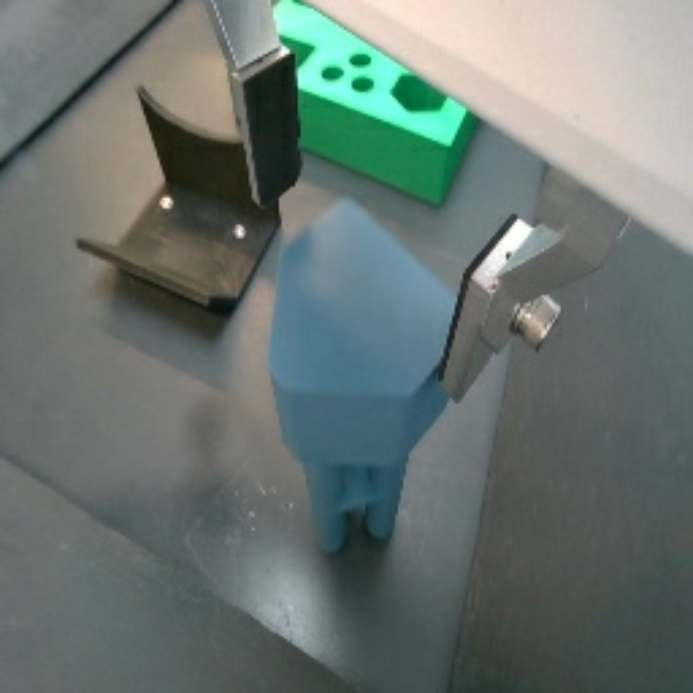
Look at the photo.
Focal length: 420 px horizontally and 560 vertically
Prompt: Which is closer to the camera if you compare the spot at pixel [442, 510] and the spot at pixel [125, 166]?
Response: The spot at pixel [442, 510].

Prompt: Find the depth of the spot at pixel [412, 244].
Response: 36.2 centimetres.

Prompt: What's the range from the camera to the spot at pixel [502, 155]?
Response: 41.3 centimetres.

